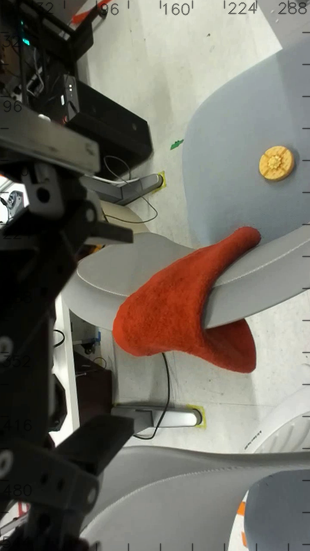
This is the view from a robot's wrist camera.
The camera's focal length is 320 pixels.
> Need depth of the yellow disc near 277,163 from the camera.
69 cm or so.
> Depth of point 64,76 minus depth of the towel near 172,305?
It's 92 cm farther away.
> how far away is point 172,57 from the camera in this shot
Maybe 152 cm.
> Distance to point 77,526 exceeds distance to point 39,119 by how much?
Roughly 3 cm farther from the camera.
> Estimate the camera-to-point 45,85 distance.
The depth is 184 cm.
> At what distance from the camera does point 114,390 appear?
Maybe 164 cm.
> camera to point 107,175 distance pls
161 cm.
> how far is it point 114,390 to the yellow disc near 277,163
The distance is about 135 cm.
